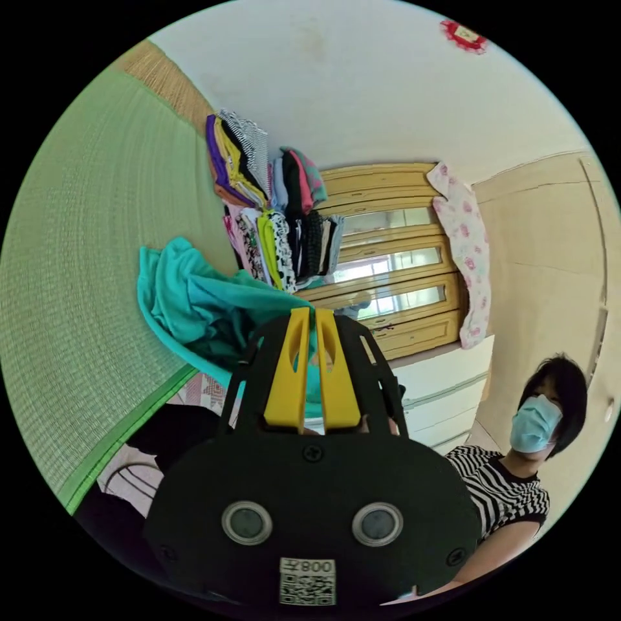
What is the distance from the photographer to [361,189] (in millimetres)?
1761

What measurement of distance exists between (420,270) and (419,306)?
0.465m

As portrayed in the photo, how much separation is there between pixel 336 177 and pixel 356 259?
1036 mm

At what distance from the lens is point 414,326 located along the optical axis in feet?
7.212

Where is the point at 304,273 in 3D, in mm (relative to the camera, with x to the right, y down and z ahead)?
(-74, -400, 1627)

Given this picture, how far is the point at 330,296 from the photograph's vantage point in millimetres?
2192

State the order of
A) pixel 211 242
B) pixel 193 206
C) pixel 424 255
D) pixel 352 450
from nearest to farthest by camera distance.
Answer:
pixel 352 450 → pixel 193 206 → pixel 211 242 → pixel 424 255

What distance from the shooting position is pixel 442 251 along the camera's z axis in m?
1.882

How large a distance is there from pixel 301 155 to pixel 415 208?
145.4 centimetres

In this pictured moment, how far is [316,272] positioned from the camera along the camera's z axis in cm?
163.0

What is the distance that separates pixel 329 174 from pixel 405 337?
228.0 cm

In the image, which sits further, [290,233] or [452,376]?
[452,376]

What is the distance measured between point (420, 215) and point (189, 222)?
7.765ft

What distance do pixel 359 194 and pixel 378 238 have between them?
1.851 feet

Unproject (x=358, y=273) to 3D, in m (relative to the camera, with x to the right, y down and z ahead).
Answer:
(0.542, -0.514, 2.088)

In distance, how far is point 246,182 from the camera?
0.785 m

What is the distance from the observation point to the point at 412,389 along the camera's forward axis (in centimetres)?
231.6

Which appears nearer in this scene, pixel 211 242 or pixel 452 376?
pixel 211 242

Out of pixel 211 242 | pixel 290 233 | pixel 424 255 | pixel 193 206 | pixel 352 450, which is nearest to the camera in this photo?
pixel 352 450

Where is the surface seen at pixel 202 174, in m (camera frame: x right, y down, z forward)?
(-0.535, -0.693, 0.626)

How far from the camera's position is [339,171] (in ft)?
5.712

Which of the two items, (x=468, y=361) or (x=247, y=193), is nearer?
(x=247, y=193)

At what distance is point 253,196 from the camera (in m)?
0.906
